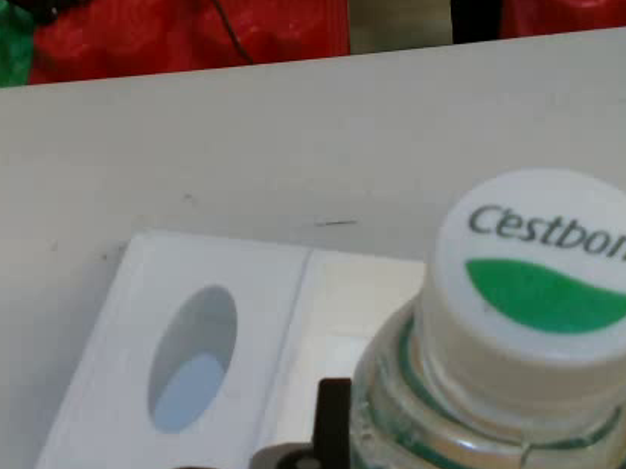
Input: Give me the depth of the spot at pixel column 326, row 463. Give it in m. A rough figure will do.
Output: about 0.14 m
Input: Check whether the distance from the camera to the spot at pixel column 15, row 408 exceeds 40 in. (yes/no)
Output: no
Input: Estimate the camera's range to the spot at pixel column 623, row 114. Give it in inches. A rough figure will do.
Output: about 25 in
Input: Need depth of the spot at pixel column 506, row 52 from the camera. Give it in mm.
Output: about 695 mm
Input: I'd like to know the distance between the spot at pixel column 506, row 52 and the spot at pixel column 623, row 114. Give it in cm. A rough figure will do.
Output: about 10 cm
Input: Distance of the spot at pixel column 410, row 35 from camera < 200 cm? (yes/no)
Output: yes
